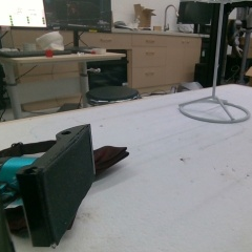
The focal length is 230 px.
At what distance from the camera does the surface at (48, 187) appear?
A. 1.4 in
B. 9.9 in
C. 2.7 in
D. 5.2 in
C. 2.7 in
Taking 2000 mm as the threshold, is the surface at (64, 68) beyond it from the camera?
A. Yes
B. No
A. Yes
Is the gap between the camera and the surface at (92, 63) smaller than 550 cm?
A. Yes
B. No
A. Yes
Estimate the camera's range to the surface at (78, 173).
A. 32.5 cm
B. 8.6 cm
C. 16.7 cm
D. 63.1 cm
B. 8.6 cm
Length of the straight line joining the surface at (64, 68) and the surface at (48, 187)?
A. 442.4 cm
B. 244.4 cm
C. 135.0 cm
B. 244.4 cm
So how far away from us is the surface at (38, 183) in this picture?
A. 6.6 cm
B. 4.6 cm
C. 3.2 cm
A. 6.6 cm
